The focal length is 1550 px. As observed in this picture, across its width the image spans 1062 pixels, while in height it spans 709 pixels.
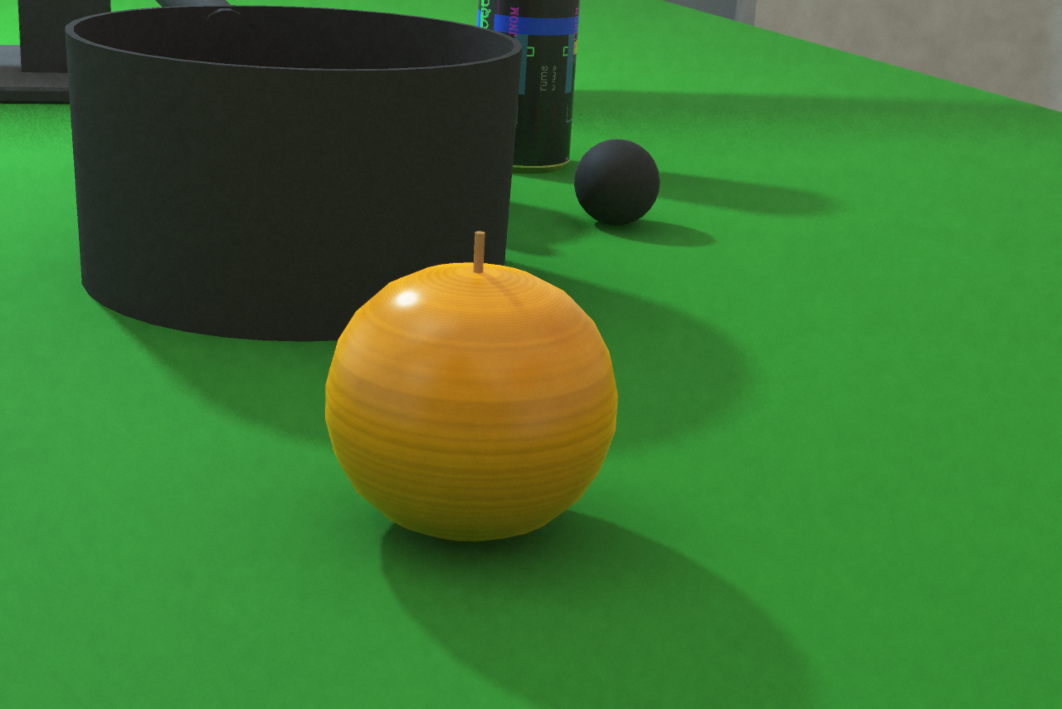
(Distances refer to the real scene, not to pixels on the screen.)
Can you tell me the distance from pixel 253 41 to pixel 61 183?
14.0 cm

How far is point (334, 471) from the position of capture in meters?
0.439

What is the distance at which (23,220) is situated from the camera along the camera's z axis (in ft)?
2.209

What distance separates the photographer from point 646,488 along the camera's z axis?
1.443 ft

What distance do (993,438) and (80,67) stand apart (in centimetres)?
33.5

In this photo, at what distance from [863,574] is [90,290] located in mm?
317

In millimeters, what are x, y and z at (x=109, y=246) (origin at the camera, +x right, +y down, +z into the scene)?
(-151, -39, 555)

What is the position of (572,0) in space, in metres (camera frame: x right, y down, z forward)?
(0.021, -0.182, 0.798)

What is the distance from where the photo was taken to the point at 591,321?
15.60 inches

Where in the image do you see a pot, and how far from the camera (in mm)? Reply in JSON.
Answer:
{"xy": [282, 159], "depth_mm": 519}

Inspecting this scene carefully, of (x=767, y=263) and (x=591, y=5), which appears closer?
(x=767, y=263)

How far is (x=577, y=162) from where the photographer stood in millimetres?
855

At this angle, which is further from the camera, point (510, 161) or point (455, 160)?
point (510, 161)

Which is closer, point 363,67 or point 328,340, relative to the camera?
point 328,340

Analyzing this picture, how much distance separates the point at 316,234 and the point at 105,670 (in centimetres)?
22.6

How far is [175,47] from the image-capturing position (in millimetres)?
645

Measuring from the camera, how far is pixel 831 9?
10.138 feet

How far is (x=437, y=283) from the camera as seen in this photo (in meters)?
0.383
